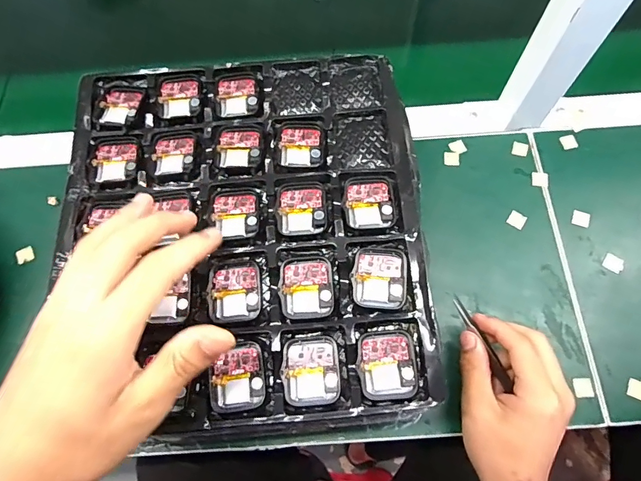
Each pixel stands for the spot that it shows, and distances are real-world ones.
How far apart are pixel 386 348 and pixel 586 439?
1.024 meters

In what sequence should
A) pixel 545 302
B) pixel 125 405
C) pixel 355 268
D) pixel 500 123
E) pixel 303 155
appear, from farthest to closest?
1. pixel 500 123
2. pixel 545 302
3. pixel 303 155
4. pixel 355 268
5. pixel 125 405

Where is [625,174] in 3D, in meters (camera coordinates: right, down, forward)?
(0.325, -0.071, 0.423)

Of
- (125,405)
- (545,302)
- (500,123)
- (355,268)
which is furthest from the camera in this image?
(500,123)

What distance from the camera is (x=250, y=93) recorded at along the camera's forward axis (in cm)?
35.1

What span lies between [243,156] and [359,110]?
0.103m

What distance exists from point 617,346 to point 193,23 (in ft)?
4.211

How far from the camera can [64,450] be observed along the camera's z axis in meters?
0.189

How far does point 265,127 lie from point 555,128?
0.328 m

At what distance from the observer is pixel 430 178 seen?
0.433 m

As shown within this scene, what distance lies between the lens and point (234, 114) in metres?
0.344

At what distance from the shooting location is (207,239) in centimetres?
23.6

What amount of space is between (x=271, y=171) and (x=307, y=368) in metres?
0.149

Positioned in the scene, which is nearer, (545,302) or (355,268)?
(355,268)

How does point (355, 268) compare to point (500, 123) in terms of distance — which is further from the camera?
point (500, 123)

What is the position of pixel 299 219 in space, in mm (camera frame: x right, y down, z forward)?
(-16, -16, 303)

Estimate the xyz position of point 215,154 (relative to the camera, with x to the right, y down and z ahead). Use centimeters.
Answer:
(-8.4, -6.9, 32.5)

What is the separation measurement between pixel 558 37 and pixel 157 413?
40.0 cm

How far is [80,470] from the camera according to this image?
0.193 metres

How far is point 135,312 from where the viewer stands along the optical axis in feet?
0.660

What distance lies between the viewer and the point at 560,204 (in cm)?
41.6

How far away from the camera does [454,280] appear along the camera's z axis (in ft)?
1.301

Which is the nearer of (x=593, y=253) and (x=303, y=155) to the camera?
(x=303, y=155)
